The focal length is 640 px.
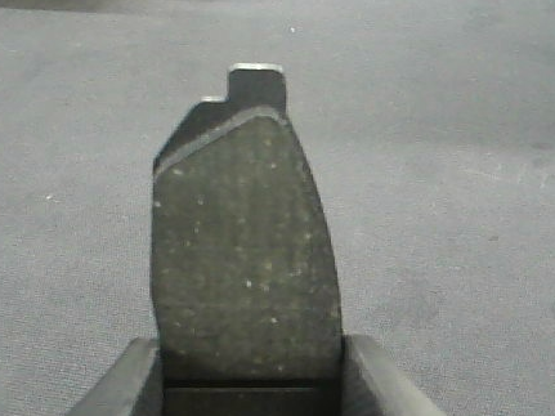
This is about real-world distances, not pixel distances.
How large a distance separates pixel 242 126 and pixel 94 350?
1.133 ft

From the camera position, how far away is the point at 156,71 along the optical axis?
0.75 m

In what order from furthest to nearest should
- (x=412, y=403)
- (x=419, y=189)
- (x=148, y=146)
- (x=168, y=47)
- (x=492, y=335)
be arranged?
(x=168, y=47) → (x=148, y=146) → (x=419, y=189) → (x=492, y=335) → (x=412, y=403)

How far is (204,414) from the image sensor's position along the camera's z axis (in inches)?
4.57

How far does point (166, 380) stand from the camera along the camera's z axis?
11.6 centimetres

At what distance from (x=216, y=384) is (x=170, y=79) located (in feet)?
2.15

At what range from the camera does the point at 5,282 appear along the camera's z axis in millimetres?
471

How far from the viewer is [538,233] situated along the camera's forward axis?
0.51 metres

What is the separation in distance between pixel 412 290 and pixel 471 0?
1.941 ft

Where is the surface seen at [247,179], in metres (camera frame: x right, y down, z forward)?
(-0.005, -0.005, 0.113)

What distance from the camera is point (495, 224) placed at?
1.705 ft

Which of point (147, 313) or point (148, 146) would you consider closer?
point (147, 313)

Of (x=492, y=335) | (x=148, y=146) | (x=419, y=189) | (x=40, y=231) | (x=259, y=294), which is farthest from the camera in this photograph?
(x=148, y=146)

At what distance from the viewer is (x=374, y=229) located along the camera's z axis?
51.7 centimetres

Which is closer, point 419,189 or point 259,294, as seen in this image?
point 259,294

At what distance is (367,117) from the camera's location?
2.166 feet

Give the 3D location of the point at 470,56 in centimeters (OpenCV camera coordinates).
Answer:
(22.7, -17.9, 77.1)

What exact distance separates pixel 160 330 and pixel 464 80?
0.67m

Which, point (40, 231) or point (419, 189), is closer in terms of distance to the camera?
point (40, 231)

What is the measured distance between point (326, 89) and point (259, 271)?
2.017ft

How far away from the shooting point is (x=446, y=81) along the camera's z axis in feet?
2.36

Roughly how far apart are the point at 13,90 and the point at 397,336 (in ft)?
1.73

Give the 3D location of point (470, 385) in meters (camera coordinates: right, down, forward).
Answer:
(0.119, 0.110, 0.396)
